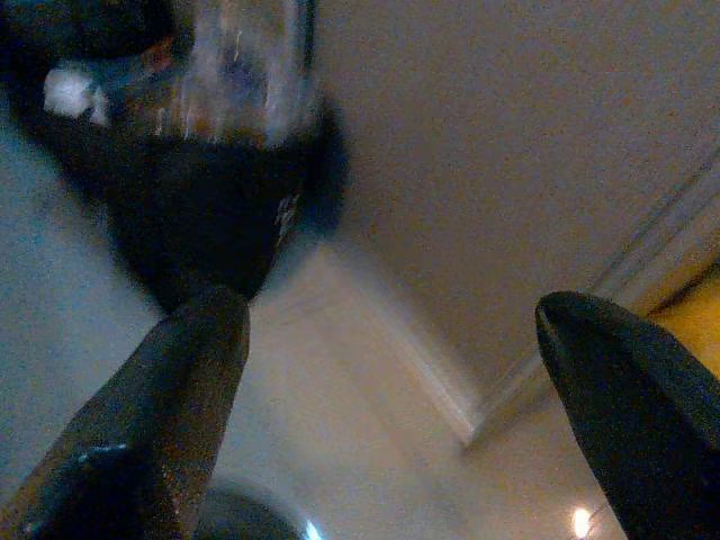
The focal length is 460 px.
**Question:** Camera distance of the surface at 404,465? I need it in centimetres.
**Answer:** 72.7 centimetres.

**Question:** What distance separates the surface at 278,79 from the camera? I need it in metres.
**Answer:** 0.666 metres.

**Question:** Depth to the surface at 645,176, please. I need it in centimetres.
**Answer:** 40.3 centimetres.

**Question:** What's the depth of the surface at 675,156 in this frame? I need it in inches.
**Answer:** 14.8 inches.

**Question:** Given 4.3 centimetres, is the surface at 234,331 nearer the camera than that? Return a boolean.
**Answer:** False

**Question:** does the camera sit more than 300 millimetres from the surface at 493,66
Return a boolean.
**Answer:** True

